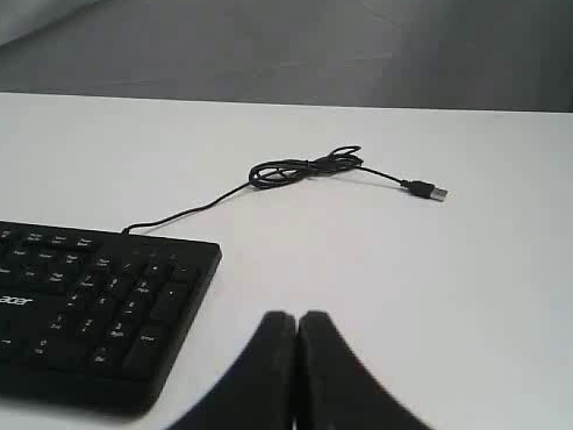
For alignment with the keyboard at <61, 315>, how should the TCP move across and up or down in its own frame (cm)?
left: 13.0 centimetres, down: 9.1 centimetres

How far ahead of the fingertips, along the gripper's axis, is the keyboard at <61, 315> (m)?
0.190 metres

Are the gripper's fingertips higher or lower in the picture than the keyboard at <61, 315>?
lower

